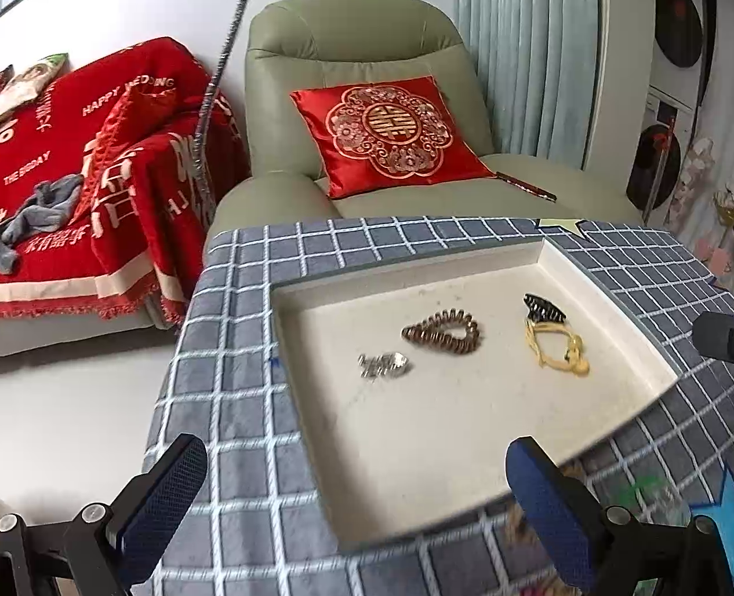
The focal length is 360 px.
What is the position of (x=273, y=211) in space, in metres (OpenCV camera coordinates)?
(-0.159, -0.152, 0.589)

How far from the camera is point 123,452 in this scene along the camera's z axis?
0.717 metres

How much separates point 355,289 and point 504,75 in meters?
1.190

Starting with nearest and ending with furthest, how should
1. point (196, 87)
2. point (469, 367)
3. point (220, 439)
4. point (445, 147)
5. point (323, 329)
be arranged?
point (220, 439)
point (469, 367)
point (323, 329)
point (445, 147)
point (196, 87)

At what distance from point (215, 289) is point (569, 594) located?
14.89 inches

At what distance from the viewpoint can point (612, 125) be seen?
866mm

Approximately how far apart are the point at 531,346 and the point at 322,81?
95.2 cm

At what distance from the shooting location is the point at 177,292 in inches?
28.76

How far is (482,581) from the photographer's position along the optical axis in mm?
139

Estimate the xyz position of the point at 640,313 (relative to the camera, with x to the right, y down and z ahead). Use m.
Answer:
(0.303, 0.008, 0.311)

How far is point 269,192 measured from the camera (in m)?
0.657

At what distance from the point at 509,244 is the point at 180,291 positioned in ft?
2.263

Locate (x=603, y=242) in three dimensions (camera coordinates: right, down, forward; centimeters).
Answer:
(33.6, -8.8, 42.7)

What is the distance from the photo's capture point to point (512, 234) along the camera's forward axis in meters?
0.427

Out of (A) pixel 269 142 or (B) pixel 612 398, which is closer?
(B) pixel 612 398

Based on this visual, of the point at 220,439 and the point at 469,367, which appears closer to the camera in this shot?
the point at 220,439

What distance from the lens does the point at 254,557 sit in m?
0.152

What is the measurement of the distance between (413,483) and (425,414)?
0.050 meters

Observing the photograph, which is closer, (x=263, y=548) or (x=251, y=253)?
(x=263, y=548)

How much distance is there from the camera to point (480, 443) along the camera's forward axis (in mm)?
205

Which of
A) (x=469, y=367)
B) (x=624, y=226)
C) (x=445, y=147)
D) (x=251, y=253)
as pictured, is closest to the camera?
(x=469, y=367)

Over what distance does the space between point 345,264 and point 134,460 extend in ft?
2.618

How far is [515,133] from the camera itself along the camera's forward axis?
3.576 feet
